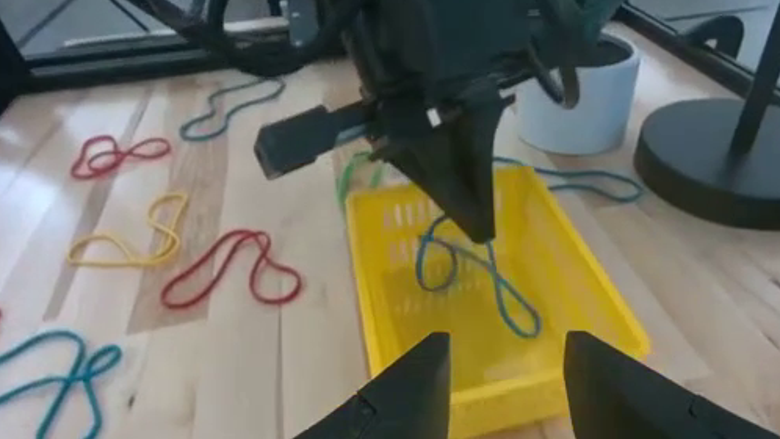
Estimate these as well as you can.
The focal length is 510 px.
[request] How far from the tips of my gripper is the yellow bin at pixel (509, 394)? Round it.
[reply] 4 in
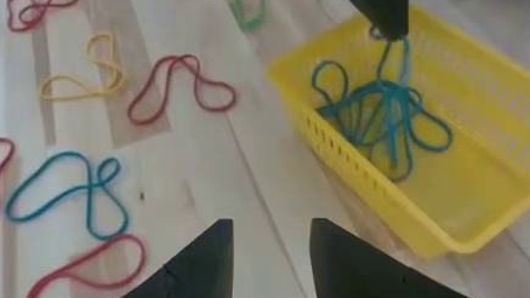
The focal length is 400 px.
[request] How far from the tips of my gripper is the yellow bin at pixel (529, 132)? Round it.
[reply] 8 in
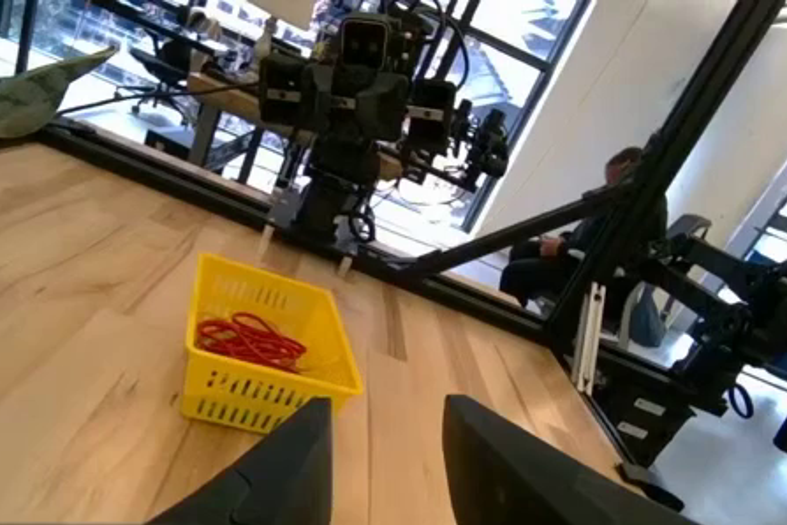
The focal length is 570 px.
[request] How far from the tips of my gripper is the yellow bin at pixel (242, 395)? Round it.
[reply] 10 in
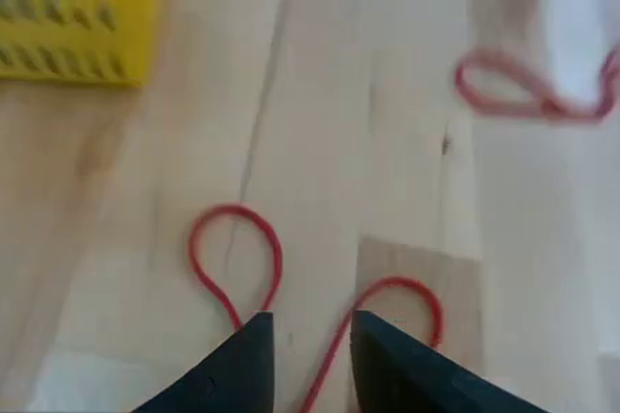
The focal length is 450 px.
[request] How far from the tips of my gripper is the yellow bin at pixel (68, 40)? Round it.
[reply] 5 in
